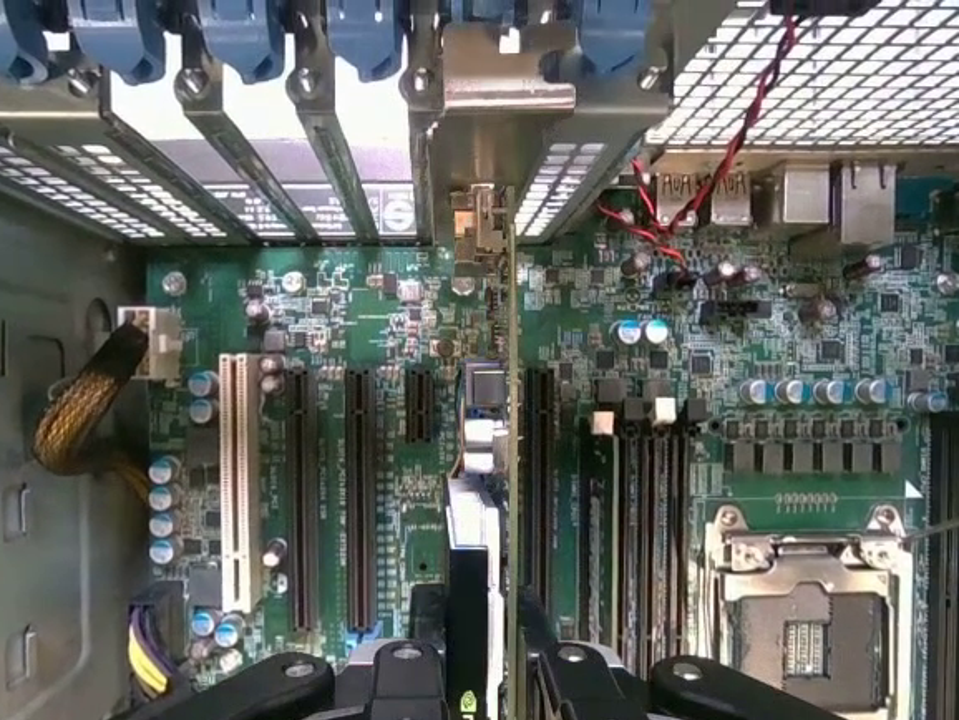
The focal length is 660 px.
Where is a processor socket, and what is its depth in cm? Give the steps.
Position in the image: (803, 629)
Opposite edges: (706, 619), (912, 624)
Span in pixels = sqrt((912 - 706)^2 + (624 - 619)^2) = 206 px
True span ≈ 7.3 cm
Distance from the camera = focal length * true span / span in pixels = 660 * 7.3 / 206 = 23.4 cm
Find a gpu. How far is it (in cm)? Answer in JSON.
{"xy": [477, 549], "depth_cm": 13.9}
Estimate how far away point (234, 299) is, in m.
0.22
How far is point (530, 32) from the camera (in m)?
0.11
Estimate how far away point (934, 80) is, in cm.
14.7
